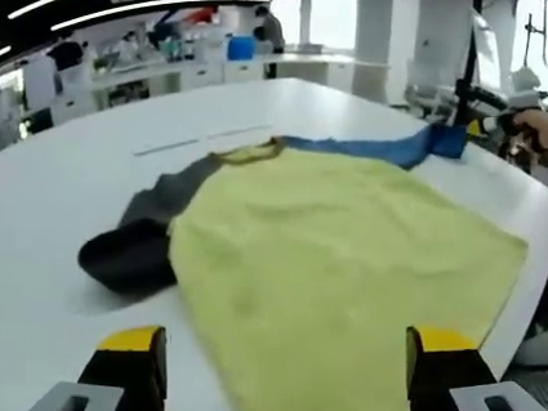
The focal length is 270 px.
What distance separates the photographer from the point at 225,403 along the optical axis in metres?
0.136

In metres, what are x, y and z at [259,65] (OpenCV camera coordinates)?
(-0.142, -1.317, 2.326)

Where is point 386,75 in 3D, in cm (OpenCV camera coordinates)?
(154.7, -184.0, 329.3)

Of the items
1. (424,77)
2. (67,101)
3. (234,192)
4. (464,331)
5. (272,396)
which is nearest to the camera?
(272,396)

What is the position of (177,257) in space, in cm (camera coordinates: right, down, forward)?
(-8.1, 4.2, 21.6)

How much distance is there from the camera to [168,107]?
783 mm

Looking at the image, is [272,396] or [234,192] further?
[234,192]

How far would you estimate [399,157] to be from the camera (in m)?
0.431

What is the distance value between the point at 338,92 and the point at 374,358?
3.145ft

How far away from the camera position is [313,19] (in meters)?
4.665

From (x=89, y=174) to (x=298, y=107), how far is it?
549 mm

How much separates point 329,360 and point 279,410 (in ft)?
0.161

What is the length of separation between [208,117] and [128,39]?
18.786 feet

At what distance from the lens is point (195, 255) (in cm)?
22.2

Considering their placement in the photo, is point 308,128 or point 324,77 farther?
point 324,77

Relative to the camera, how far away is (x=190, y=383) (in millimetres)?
147

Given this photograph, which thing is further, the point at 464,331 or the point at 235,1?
the point at 235,1

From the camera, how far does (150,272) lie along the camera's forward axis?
0.676 ft

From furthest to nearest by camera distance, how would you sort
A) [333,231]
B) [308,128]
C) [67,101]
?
[67,101]
[308,128]
[333,231]

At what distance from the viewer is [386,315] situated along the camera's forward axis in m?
0.188

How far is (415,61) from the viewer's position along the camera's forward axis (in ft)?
11.870

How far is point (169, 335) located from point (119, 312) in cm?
5.5

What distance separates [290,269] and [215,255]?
0.213 feet
